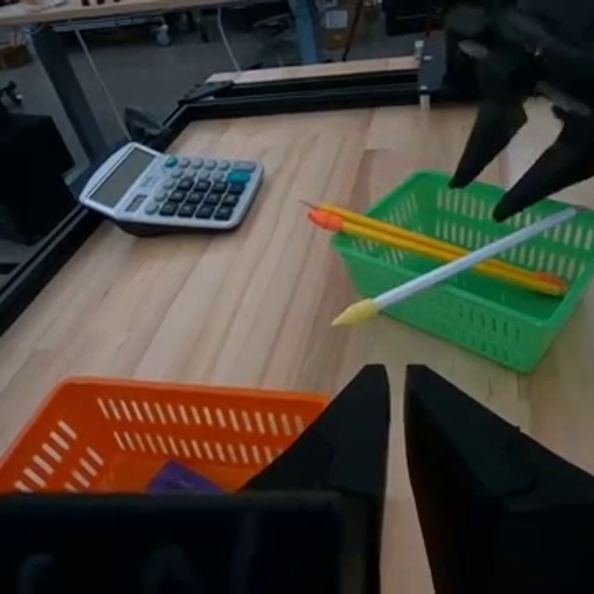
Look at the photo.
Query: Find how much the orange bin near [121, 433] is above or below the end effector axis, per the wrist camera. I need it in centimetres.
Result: down: 11
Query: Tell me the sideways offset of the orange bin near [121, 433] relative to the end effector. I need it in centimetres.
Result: left: 14
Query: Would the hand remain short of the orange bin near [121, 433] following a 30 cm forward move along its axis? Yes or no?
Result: No
